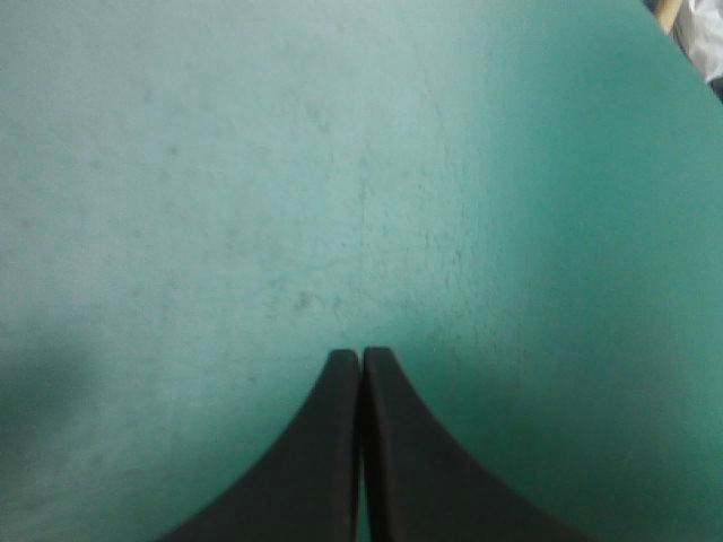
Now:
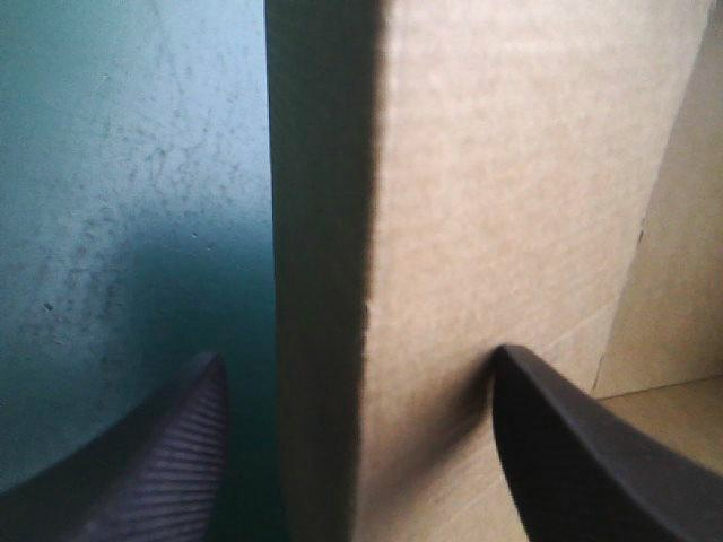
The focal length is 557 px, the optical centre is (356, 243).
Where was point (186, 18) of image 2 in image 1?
[467, 126]
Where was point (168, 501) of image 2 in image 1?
on the gripper
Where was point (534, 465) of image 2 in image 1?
on the gripper
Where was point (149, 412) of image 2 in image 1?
on the gripper
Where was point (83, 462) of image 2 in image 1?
on the gripper
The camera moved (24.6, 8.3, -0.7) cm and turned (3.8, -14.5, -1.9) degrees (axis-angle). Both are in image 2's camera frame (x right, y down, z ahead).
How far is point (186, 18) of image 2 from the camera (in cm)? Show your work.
Same point in image 1: (467, 126)
Lens distortion: small
Corrected for the turn = (467, 126) rotated by (-3.8, 14.5, 1.9) degrees = (626, 162)
Parallax in x = 626 - 186 = 440 px
Pixels from centre = 626 - 356 = 270 px
Depth = (focal length * move right - pixels from centre * move ahead) / parallax = (557 * 24.6 - 270 * (-0.7)) / 440 = (13702.2 - (-189)) / 440 = 13891.2 / 440 = 31.6 cm
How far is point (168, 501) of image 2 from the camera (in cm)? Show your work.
Same point in image 1: it moves with the camera, so can't triangulate
Depth by eye: about 8.6 cm
